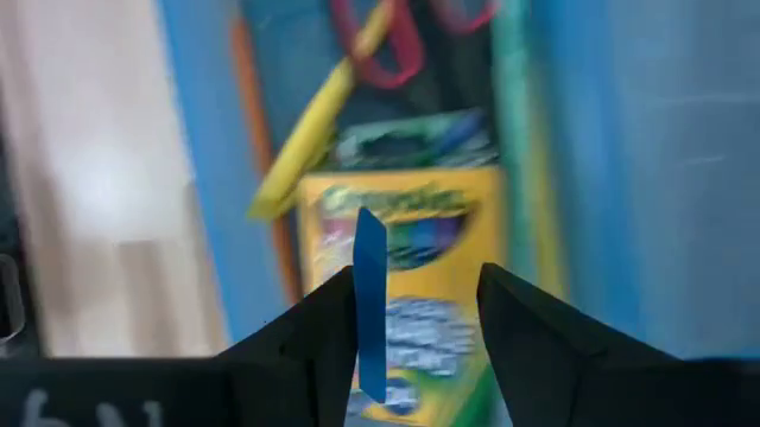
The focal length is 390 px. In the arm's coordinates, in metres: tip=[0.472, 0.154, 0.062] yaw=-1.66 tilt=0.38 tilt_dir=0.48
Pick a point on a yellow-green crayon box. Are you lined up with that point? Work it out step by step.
Yellow-green crayon box: pixel (410, 267)
Going straight down, the gripper lands at: (429, 265)
Error right in the picture ≈ -0.006 m
Error up in the picture ≈ -0.001 m
Picture right, in the arm's axes = (cos(yaw), sin(yaw)) = (cos(-1.66), sin(-1.66)) = (-0.089, -0.996)
Picture up, in the arm's axes = (-sin(yaw), cos(yaw)) = (0.996, -0.089)
Move = error right × picture right + error up × picture up = -0.006 × (-0.089, -0.996) + (-0.001) × (0.996, -0.089) = (0.000, 0.006) m
Goal = tip + move = (0.472, 0.154) + (0.000, 0.006) = (0.472, 0.160) m
Length of the move = √(0.000² + 0.006²) = 0.006 m
Lined up (within 0.02 m)? 0.006 < 0.02, so yes
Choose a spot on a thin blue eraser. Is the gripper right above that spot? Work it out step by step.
Thin blue eraser: pixel (371, 298)
Going straight down, the gripper lands at: (429, 265)
Error right in the picture ≈ -0.010 m
Error up in the picture ≈ -0.001 m
Picture right, in the arm's axes = (cos(yaw), sin(yaw)) = (cos(-1.66), sin(-1.66)) = (-0.089, -0.996)
Picture up, in the arm's axes = (-sin(yaw), cos(yaw)) = (0.996, -0.089)
Move = error right × picture right + error up × picture up = -0.010 × (-0.089, -0.996) + (-0.001) × (0.996, -0.089) = (0.000, 0.010) m
Goal = tip + move = (0.472, 0.154) + (0.000, 0.010) = (0.472, 0.164) m
Length of the move = √(0.000² + 0.010²) = 0.010 m
Lined up (within 0.02 m)? 0.010 < 0.02, so yes
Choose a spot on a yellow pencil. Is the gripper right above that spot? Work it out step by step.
Yellow pencil: pixel (306, 132)
Going straight down, the gripper lands at: (429, 265)
Error right in the picture ≈ -0.054 m
Error up in the picture ≈ 0.051 m
Picture right, in the arm's axes = (cos(yaw), sin(yaw)) = (cos(-1.66), sin(-1.66)) = (-0.089, -0.996)
Picture up, in the arm's axes = (-sin(yaw), cos(yaw)) = (0.996, -0.089)
Move = error right × picture right + error up × picture up = -0.054 × (-0.089, -0.996) + 0.051 × (0.996, -0.089) = (0.056, 0.049) m
Goal = tip + move = (0.472, 0.154) + (0.056, 0.049) = (0.528, 0.203) m
Length of the move = √(0.056² + 0.049²) = 0.074 m
Lined up (within 0.02 m)? 0.074 ≥ 0.02, so no
